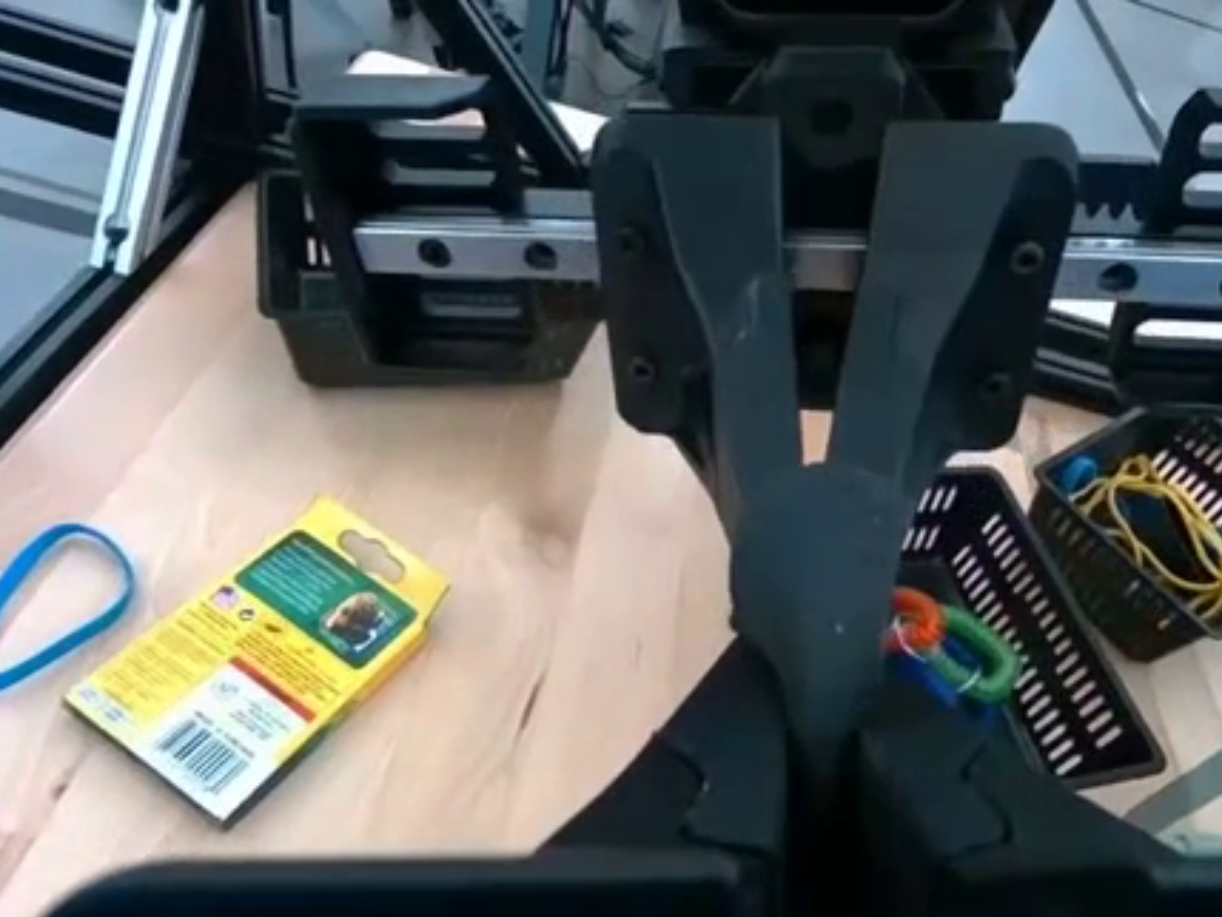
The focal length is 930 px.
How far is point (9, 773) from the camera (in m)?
0.294
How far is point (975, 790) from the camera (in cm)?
6.6
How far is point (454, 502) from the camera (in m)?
0.410
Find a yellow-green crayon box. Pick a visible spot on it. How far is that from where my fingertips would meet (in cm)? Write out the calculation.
Where the fingertips would meet: pixel (801, 664), depth ~ 10.9 cm
Yellow-green crayon box: pixel (246, 673), depth ~ 32.4 cm
Forward = object depth - fingertip depth = 32.4 - 10.9 = 21.5 cm
Right of the fingertips ~ -17.4 cm
Down from the fingertips ~ 4.0 cm
Straight-line distance = sqrt(forward**2 + right**2 + down**2) = sqrt(21.5**2 + (-17.4)**2 + 4.0**2) = 27.9 cm
